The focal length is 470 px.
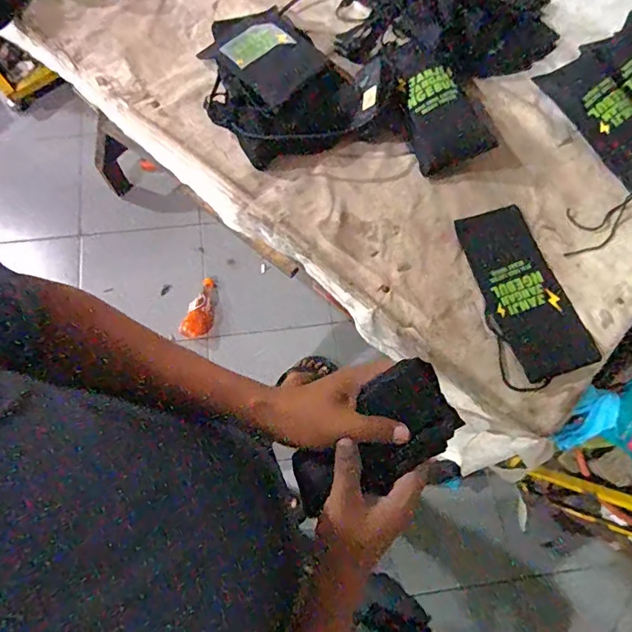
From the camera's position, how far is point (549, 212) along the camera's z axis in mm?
599

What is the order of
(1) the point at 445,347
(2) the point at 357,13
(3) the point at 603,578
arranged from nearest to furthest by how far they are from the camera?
(1) the point at 445,347 → (2) the point at 357,13 → (3) the point at 603,578

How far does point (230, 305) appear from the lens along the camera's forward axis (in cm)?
157.7

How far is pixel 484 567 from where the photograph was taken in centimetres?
139.8

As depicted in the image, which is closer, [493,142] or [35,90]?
[493,142]

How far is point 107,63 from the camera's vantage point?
2.234 feet

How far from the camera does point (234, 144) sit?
64.6cm

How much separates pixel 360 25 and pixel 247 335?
3.364 ft

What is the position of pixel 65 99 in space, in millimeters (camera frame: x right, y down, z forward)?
(-879, -762, 1667)

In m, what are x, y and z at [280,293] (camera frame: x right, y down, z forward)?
(-0.117, -0.074, 1.549)

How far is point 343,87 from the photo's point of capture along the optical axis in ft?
2.040

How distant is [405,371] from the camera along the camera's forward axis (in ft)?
1.231

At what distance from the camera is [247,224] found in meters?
0.668

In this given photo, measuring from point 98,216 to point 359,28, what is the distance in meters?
1.239

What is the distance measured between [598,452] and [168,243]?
137.4cm

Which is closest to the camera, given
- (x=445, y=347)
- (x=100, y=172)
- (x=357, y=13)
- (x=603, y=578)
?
(x=445, y=347)

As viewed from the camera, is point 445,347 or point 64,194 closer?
point 445,347

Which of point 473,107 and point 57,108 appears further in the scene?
point 57,108

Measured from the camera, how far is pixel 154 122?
0.660 metres

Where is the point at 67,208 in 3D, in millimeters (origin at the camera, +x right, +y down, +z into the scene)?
(-869, -378, 1662)

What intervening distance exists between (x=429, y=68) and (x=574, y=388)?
0.434 meters

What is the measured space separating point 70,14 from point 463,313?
721mm

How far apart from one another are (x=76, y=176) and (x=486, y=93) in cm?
150.6
